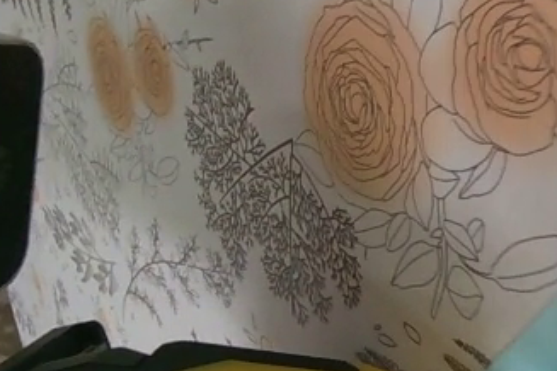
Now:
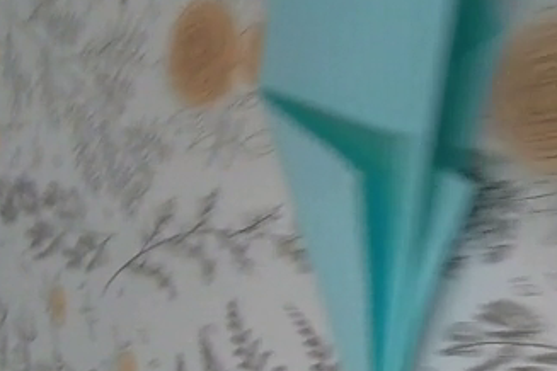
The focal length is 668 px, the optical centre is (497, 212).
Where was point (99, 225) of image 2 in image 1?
[104, 253]
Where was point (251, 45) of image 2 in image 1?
[135, 64]
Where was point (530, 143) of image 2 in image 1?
[350, 163]
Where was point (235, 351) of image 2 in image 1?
out of view
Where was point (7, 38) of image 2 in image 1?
hidden
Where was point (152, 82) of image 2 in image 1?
[92, 111]
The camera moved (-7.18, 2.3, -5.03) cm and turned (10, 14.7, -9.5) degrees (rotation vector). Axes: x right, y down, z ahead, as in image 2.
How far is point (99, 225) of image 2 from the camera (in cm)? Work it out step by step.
Match in image 1: (104, 253)
Lens distortion: small
Without the rotation = (104, 253) rotated by (-10, -14.7, 9.5) degrees = (-200, 296)
Shift in x = -200 - 99 = -299 px
Pixels from centre = -200 - 497 = -697 px
Depth = (focal length · move right - pixels from centre · move ahead) / shift = (668 · (-7.18) - (-697) · (-5.03)) / (-299) = (-4796.24 - 3505.91) / (-299) = -8302.15 / (-299) = 27.8 cm
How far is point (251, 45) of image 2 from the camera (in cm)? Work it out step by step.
Match in image 1: (135, 64)
Lens distortion: small
Without the rotation = (135, 64) rotated by (-10, -14.7, 9.5) degrees = (-82, 85)
Shift in x = -82 - 251 = -333 px
Pixels from centre = -82 - 497 = -579 px
Depth = (focal length · move right - pixels from centre · move ahead) / shift = (668 · (-7.18) - (-579) · (-5.03)) / (-333) = (-4796.24 - 2912.37) / (-333) = -7708.61 / (-333) = 23.1 cm
